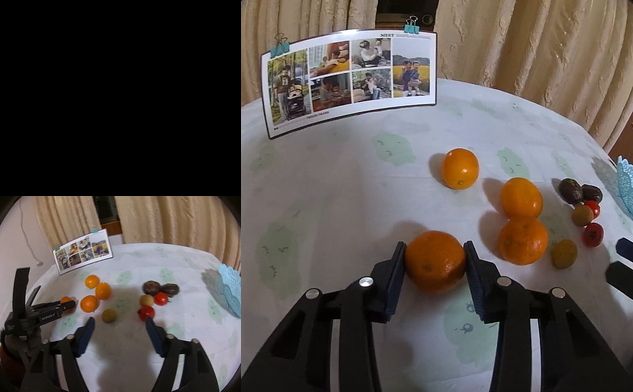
Operator: In the actual world, the point at (193,285) is how far from the pale round fruit at (146,300) (inches)? No need to be exact.
Robot: Roughly 6 in
Operator: What distance separates the point at (102,346) from the red tomato at (146,313) (inches)? No need to be exact.
Robot: Roughly 4 in
Operator: what is distance of the red tomato at (146,313) to the camera
Use inches. No need to be exact.
Robot: Roughly 6 in
Operator: Give me the range from the camera to the pale round fruit at (146,300). Use inches. No need to be exact.
Robot: Roughly 7 in
Operator: From where the camera sits, does the point at (84,354) lie nearer than the point at (180,253)? True or false?
Robot: True
Operator: Depth-wise, the small yellow-green fruit at (109,315) or the point at (193,285): which comes first?
Robot: The small yellow-green fruit at (109,315)
Operator: For this image, is the camera closer to the point at (57,256) or not, when compared with the point at (102,346)? True or false?
Robot: False
